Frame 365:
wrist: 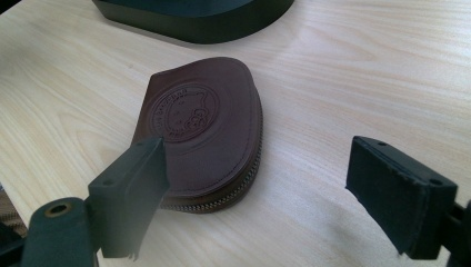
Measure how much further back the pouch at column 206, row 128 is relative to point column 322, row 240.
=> 0.022 m
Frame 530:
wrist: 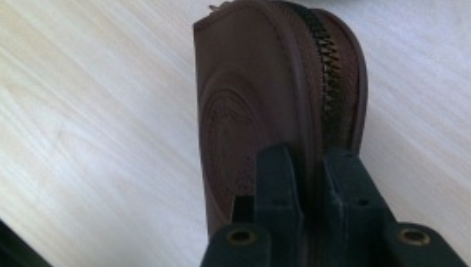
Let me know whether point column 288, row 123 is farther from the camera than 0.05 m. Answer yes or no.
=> Yes
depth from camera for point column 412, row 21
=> 0.166 m
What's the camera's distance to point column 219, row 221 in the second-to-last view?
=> 0.144 m
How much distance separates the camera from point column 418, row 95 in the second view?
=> 0.170 m
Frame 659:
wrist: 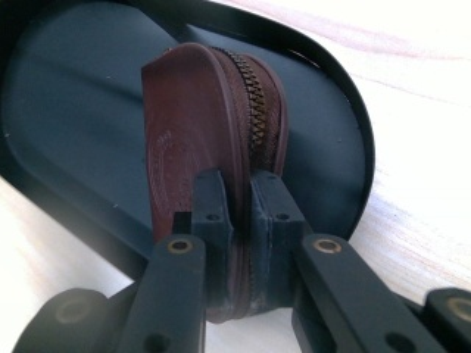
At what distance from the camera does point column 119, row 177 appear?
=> 0.212 m
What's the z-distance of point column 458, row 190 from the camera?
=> 0.156 m
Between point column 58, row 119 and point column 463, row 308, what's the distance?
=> 0.257 m
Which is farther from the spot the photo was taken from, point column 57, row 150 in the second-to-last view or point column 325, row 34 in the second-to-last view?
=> Point column 57, row 150 in the second-to-last view
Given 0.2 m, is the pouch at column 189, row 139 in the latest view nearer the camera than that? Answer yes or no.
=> Yes
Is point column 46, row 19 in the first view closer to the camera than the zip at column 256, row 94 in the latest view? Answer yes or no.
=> No
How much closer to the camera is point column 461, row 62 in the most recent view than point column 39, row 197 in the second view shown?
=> 0.072 m
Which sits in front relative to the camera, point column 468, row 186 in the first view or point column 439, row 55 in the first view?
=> Point column 468, row 186 in the first view
